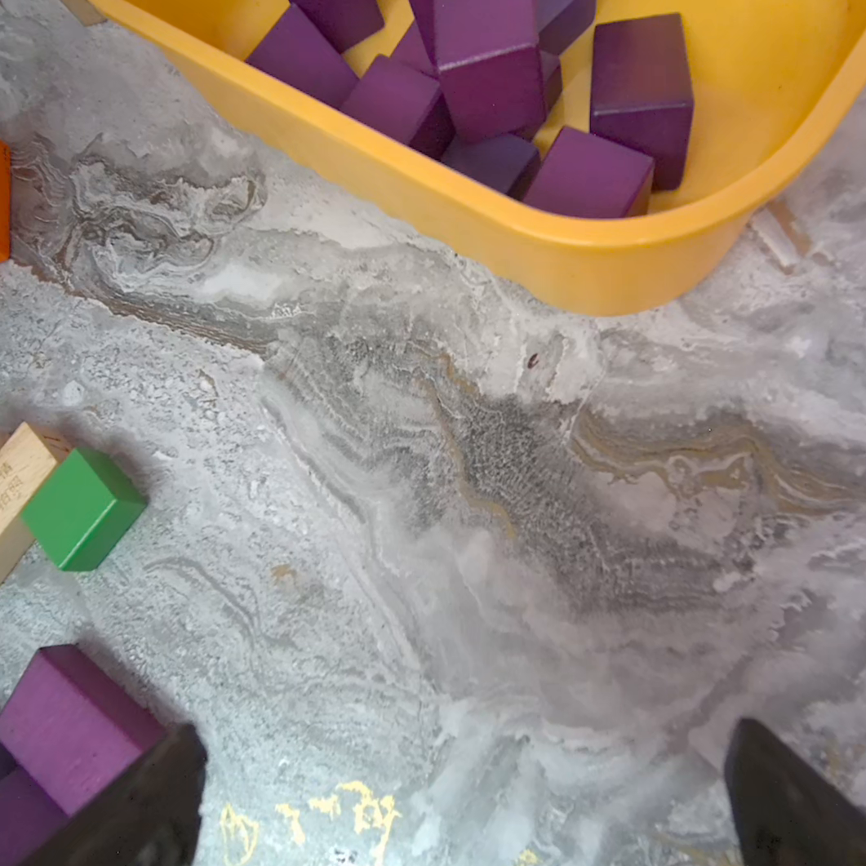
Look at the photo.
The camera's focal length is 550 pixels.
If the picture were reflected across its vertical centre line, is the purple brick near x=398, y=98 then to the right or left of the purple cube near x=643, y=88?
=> right
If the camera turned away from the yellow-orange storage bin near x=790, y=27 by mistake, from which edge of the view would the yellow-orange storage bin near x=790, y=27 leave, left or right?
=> right
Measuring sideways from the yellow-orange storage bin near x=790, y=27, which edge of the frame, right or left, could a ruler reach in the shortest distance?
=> right
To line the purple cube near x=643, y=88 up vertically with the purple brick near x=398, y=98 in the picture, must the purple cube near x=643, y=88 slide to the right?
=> no
